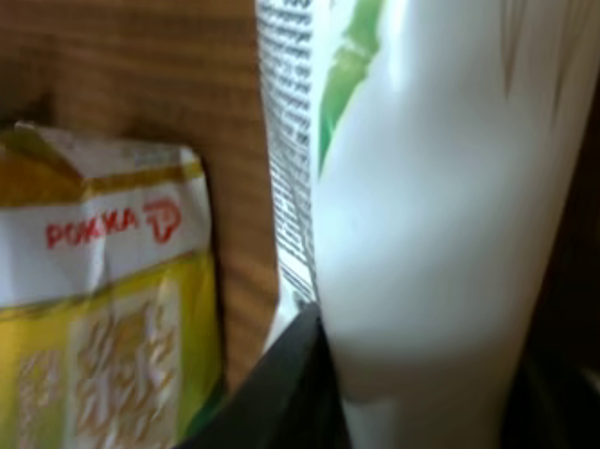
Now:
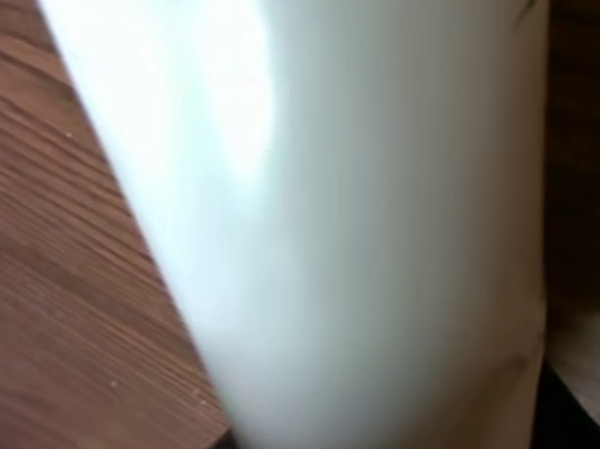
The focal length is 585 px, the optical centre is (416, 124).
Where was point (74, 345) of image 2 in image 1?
out of view
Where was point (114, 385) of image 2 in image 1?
out of view
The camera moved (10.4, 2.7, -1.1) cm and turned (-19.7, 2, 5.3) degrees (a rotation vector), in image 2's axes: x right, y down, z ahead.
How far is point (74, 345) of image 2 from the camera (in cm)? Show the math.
Match in image 1: out of view, so can't triangulate
Depth by eye ~ 18.8 cm
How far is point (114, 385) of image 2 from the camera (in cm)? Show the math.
Match in image 1: out of view, so can't triangulate
Depth by eye ~ 18.8 cm
